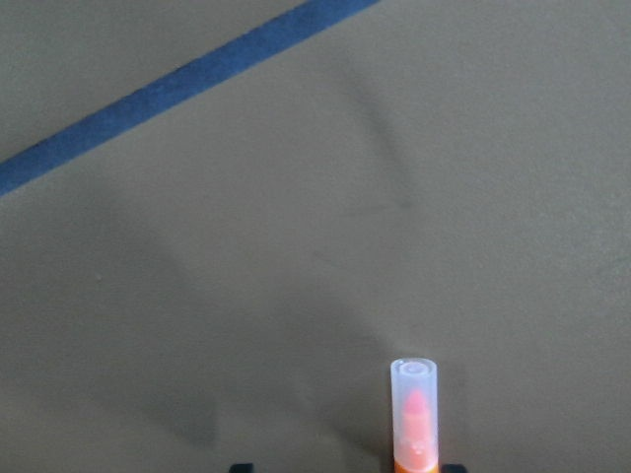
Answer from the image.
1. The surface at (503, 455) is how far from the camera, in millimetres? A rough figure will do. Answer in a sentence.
The depth of the surface at (503, 455) is 171 millimetres.
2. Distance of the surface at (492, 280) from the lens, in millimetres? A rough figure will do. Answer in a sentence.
Along the camera's viewing axis, the surface at (492, 280) is 159 millimetres out.
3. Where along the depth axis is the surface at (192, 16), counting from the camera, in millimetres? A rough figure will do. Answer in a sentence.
From the lens, the surface at (192, 16) is about 148 millimetres away.
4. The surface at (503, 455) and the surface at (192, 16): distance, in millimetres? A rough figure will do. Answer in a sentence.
As the crow flies, the surface at (503, 455) to the surface at (192, 16) is 190 millimetres.
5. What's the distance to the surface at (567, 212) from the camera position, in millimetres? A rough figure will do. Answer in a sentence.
Relative to the camera, the surface at (567, 212) sits at a depth of 153 millimetres.
